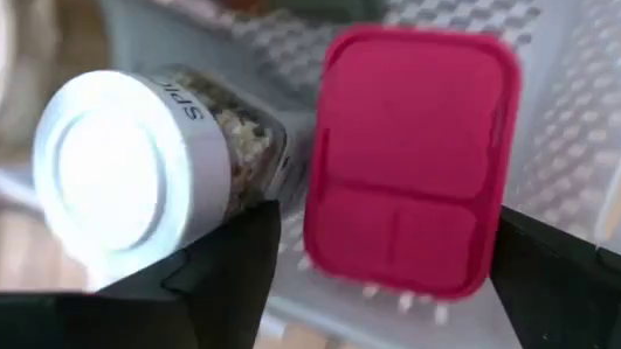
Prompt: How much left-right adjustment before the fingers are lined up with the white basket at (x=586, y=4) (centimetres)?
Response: Right 8.8 centimetres

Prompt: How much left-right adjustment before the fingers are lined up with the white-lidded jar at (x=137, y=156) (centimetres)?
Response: Left 5.1 centimetres

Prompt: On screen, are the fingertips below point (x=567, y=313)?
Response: No

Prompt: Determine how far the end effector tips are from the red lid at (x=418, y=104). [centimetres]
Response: 3.8 centimetres

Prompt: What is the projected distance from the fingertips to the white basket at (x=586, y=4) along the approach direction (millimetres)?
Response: 69 millimetres

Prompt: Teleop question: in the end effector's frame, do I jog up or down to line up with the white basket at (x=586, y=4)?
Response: Up

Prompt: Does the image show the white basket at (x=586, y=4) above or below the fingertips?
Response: Above

